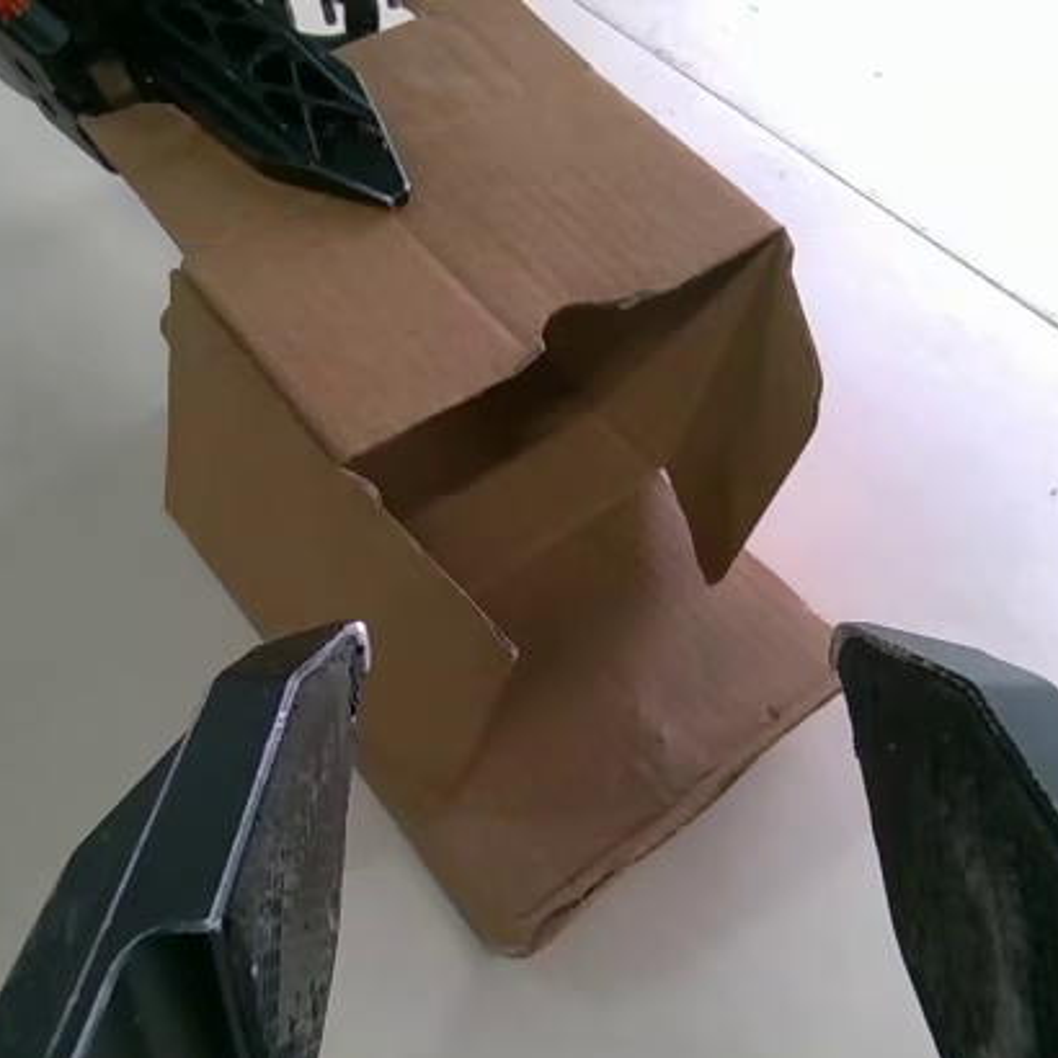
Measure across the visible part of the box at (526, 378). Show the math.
Physical span ≈ 13.5 cm
Endpoints: (235, 592), (757, 210)
Apparent span = √((757 − 235)² + (592 − 210)²) = 647 px
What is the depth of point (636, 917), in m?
0.204
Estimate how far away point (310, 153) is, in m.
0.191
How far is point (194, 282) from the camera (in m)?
0.183
